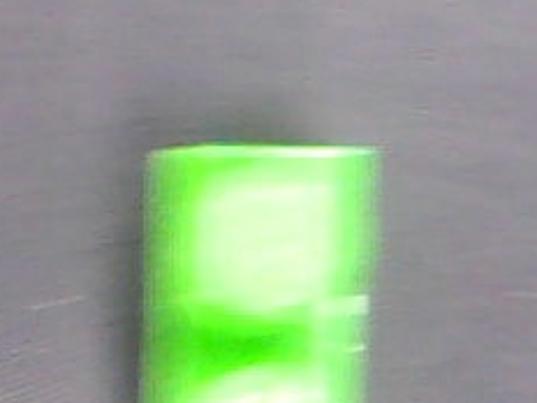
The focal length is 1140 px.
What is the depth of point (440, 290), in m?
0.215
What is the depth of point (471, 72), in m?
0.211
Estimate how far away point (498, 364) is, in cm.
21.5
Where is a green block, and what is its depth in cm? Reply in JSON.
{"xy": [260, 232], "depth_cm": 16.6}
